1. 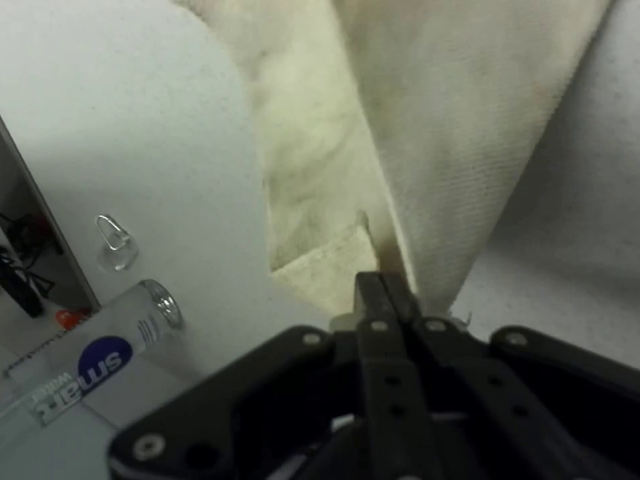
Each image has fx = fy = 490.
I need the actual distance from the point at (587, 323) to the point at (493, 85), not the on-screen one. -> Taking depth into account, the point at (587, 323) and the point at (493, 85) are 14.8 cm apart.
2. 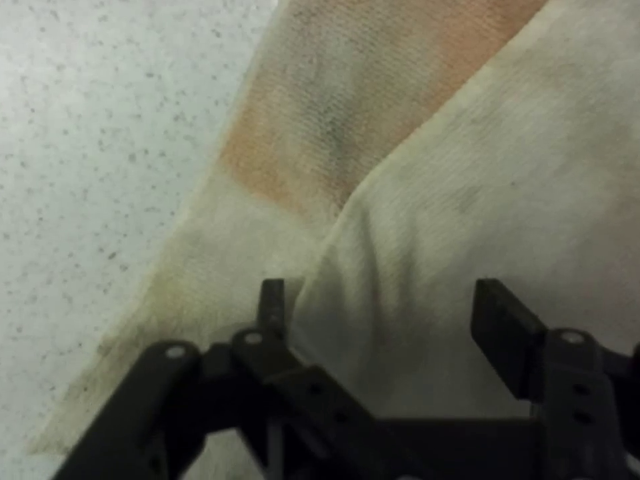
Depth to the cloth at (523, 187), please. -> The cloth at (523, 187) sits 17.0 cm from the camera.
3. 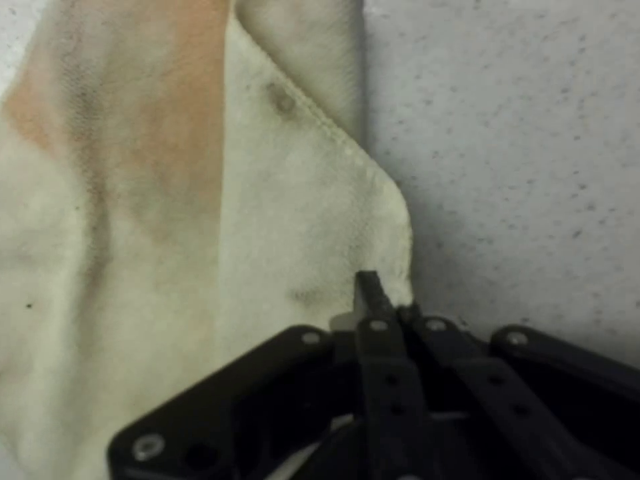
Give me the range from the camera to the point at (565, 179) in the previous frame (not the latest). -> In camera coordinates, the point at (565, 179) in the previous frame (not the latest) has a depth of 17.0 cm.
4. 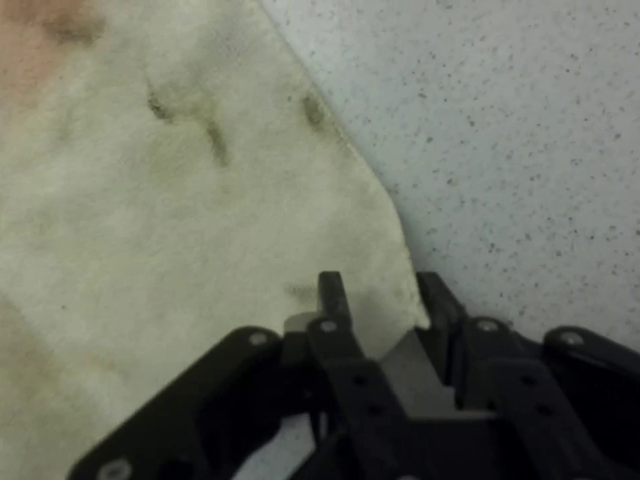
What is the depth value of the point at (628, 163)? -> From where the picture was taken, the point at (628, 163) is about 19.3 cm away.
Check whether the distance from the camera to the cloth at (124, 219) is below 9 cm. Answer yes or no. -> no
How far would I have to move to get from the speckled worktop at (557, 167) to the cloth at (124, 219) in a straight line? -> The cloth at (124, 219) lies at a distance from the speckled worktop at (557, 167) of about 16.9 cm.
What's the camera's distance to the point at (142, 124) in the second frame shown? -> The image puts the point at (142, 124) in the second frame shown at a depth of 16.5 cm.
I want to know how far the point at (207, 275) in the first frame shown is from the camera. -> From where the picture was taken, the point at (207, 275) in the first frame shown is about 49.4 cm away.
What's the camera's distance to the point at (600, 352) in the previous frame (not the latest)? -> The image puts the point at (600, 352) in the previous frame (not the latest) at a depth of 18.6 cm.
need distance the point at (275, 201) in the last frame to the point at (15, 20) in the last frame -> The direct distance between the point at (275, 201) in the last frame and the point at (15, 20) in the last frame works out to 12.9 cm.
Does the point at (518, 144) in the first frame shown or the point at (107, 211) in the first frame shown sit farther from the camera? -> Comparing how far the point at (518, 144) in the first frame shown and the point at (107, 211) in the first frame shown are from the camera, the farther is the point at (107, 211) in the first frame shown.
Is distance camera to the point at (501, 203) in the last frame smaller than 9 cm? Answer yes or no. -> no
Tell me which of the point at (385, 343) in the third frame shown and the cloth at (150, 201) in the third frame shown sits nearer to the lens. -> In the comparison between the point at (385, 343) in the third frame shown and the cloth at (150, 201) in the third frame shown, the closer to the camera is the point at (385, 343) in the third frame shown.
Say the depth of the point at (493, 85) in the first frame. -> The depth at the point at (493, 85) in the first frame is 17.3 cm.
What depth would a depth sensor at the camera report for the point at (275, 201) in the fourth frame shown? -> Along the camera's viewing axis, the point at (275, 201) in the fourth frame shown is 19.0 cm out.
